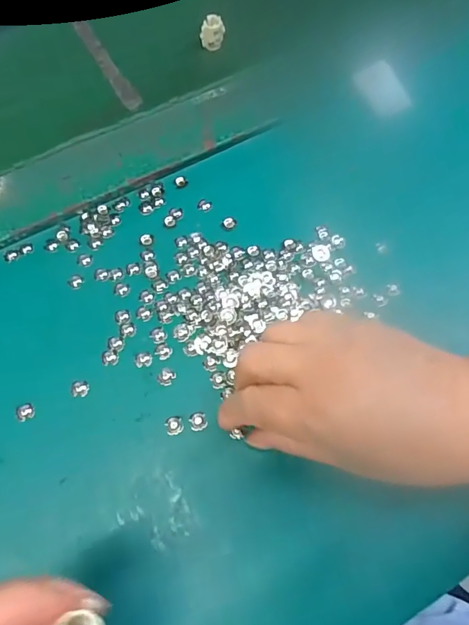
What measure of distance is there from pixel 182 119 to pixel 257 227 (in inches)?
4.09

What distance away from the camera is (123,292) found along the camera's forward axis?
0.960 feet

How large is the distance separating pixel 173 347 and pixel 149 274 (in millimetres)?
53

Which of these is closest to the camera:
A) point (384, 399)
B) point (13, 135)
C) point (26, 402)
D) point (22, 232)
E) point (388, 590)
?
point (384, 399)

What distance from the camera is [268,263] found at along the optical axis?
0.301 metres

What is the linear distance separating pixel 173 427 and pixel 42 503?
0.259ft

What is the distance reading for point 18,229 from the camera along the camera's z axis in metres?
0.301

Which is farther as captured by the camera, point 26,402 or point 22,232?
point 22,232

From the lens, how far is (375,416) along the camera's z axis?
19.1cm

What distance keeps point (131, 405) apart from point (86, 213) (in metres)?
0.138

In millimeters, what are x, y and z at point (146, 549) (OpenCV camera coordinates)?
(-46, 125, 239)

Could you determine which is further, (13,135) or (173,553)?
(13,135)

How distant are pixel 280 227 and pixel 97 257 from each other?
0.126 metres

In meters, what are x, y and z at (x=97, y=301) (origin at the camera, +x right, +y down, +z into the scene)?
(-0.088, -0.007, 0.291)

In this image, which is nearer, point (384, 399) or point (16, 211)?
point (384, 399)

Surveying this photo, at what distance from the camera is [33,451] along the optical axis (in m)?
0.254

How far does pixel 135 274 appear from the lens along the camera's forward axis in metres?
0.297

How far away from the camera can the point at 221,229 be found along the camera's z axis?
1.020 ft

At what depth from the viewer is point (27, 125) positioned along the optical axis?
0.496 metres

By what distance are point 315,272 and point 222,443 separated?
12.5 cm

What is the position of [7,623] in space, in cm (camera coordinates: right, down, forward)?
(-6.9, 9.5, 13.8)

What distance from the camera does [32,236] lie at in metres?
0.306

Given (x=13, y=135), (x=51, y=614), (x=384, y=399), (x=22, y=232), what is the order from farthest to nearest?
(x=13, y=135) → (x=22, y=232) → (x=384, y=399) → (x=51, y=614)
